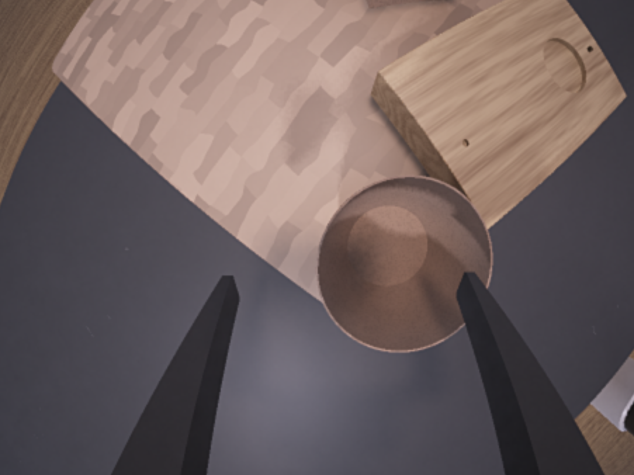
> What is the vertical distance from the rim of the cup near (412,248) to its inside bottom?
0.07 m.
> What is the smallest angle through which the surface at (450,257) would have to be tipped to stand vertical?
18°.
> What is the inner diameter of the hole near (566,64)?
0.04 m.
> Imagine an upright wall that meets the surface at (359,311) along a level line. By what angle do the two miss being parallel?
13°.
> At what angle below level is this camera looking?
81°.
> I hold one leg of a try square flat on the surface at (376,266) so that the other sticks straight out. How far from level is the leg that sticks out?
90°.
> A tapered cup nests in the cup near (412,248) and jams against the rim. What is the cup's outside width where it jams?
0.09 m.
